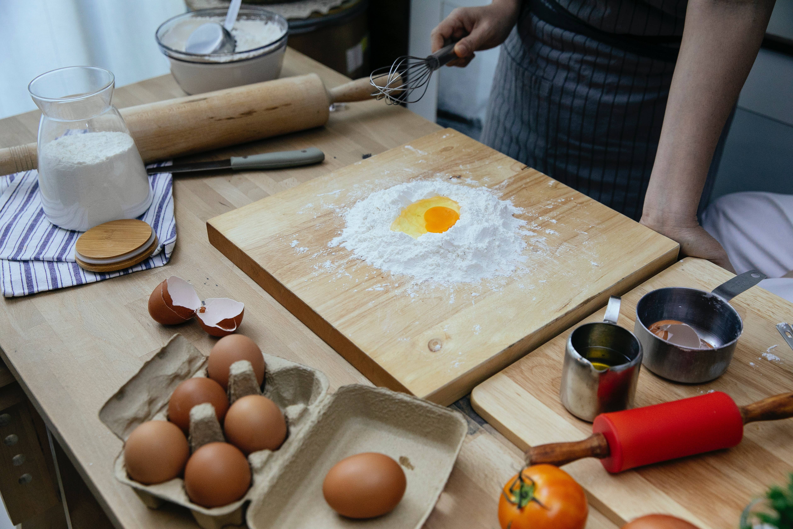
Based on this photo, what's the distance between the knife with grey handle at (249,163) and the glass jar of flour at (86,151)? No need to be exact. Reply in plain English. Roughly 19 centimetres.
How much is the width of the metal saucepan at (697,317)? No need to be exact. Reply in plain English. Looks like 9 centimetres.
How long is the white bowl at (220,63) in reality? No need to be exact. Reply in plain English. Estimated 15 centimetres.
Determine the physical width of the metal measuring cup at (595,381). No need to be exact. Reply in plain English. Approximately 6 centimetres.
